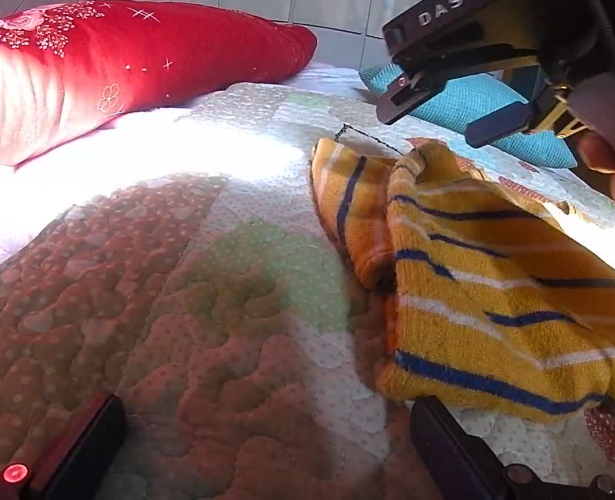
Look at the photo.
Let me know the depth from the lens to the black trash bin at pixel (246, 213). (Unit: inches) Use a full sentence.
There isn't a black trash bin in this view.
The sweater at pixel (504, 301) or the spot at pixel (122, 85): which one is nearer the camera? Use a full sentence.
Checking the sweater at pixel (504, 301) against the spot at pixel (122, 85), the one with less depth is the sweater at pixel (504, 301).
